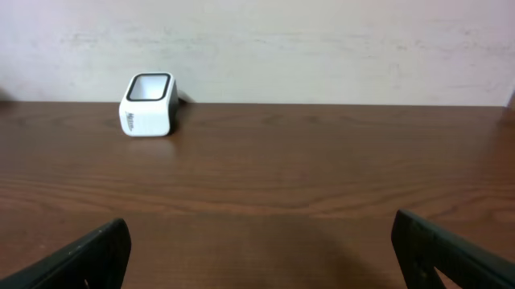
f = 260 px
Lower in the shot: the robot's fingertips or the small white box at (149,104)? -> The robot's fingertips.
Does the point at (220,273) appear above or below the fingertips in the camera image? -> Below.
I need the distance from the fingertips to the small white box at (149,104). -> 41.8 cm.
